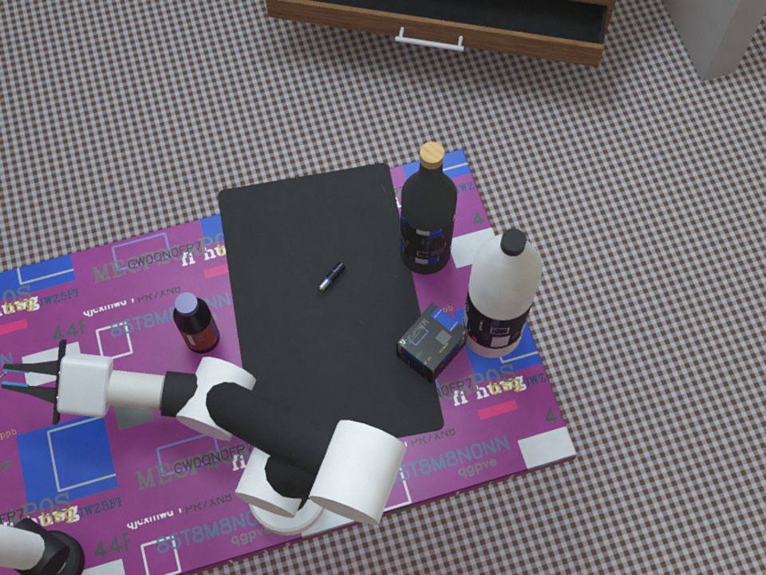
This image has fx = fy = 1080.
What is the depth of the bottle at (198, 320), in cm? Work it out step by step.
Physical size ≈ 4.8 cm
Edge pixels: (179, 330), (211, 314)
Apparent size = √((211 − 179)² + (330 − 314)²) = 36 px
Distance from the camera = focal length × physical size / apparent size = 1080 × 4.8 / 36 = 144.0 cm
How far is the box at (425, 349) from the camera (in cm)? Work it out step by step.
Physical size ≈ 9.1 cm
Edge pixels: (410, 367), (452, 318)
Apparent size = √((452 − 410)² + (367 − 318)²) = 65 px
Distance from the camera = focal length × physical size / apparent size = 1080 × 9.1 / 65 = 151.2 cm
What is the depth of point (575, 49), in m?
2.356
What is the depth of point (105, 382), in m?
1.428
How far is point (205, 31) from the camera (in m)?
2.666
